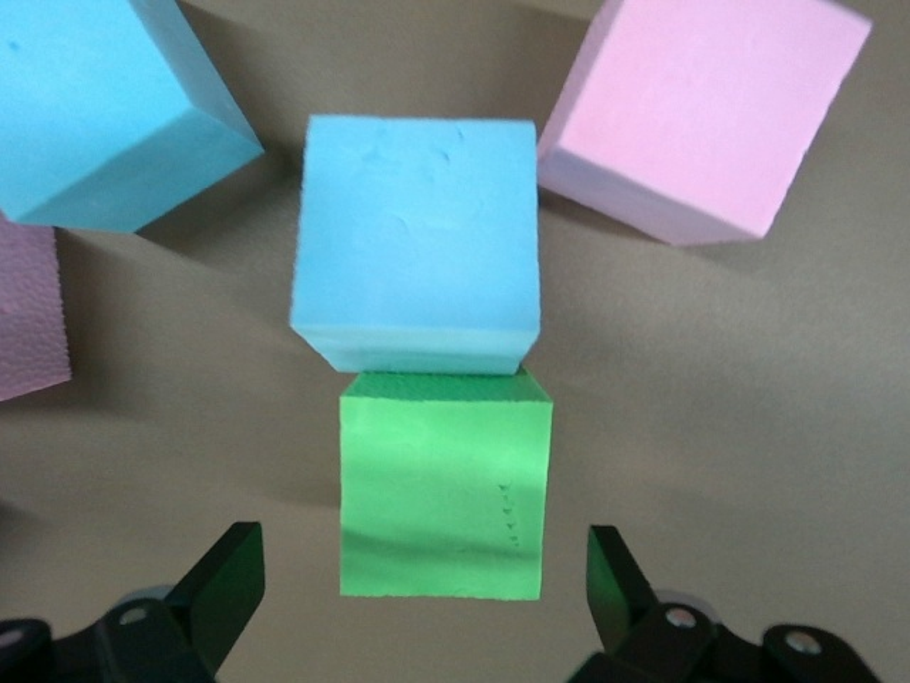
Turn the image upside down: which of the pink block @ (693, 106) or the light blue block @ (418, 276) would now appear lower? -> the pink block
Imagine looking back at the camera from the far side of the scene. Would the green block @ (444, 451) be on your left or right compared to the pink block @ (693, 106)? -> right
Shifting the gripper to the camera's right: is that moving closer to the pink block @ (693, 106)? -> yes
